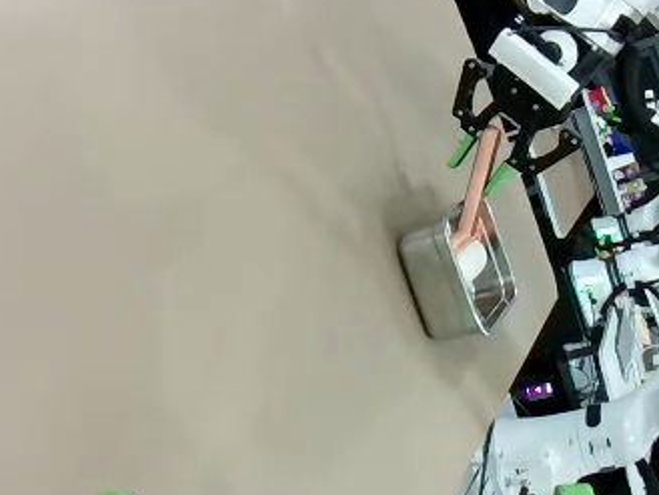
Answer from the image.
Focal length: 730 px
How far off is the spot at (11, 329) from whoever took this picture? Don't use digits.
Two hundred ninety-nine millimetres
In this photo, does the spot at (267, 133) lie less than 300 millimetres from the point the shot was taken from? Reply YES or NO.
NO
how far away is the spot at (615, 353) from the spot at (227, 79)
Don't use digits.
Two thousand one hundred eighty-six millimetres
Compare the depth of the spot at (623, 381) and the spot at (227, 79). Which is farther?
The spot at (623, 381)
Find the real distance, not the image one, between the spot at (267, 133) and the spot at (171, 165). Don't use digits.
One hundred twenty-five millimetres
Quick check: how far is the spot at (623, 381) from the spot at (11, 329)? Don't use digits.
Two thousand four hundred thirty-five millimetres
how much further is the spot at (615, 353) than the spot at (63, 103) from the cam
Don't use digits.
One thousand nine hundred ninety-nine millimetres
How far is the spot at (171, 165) from me, looking through this camera? Don't use digits.
Four hundred thirty-two millimetres
